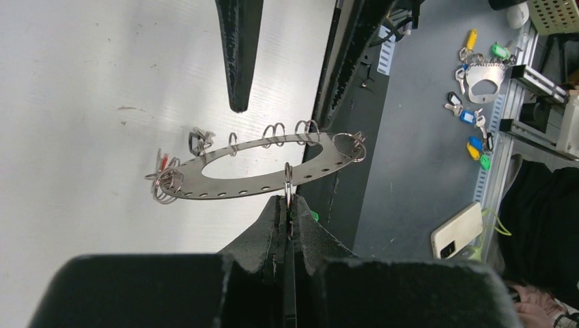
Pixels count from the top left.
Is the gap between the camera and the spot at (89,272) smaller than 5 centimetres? Yes.
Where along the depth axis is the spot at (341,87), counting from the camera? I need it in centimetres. Roughly 11.0 centimetres.
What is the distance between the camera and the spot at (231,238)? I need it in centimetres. Roughly 39.6 centimetres.
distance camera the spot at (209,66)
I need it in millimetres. Roughly 357 millimetres.
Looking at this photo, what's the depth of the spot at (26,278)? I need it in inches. Roughly 11.6 inches.
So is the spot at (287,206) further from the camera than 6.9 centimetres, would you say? Yes.
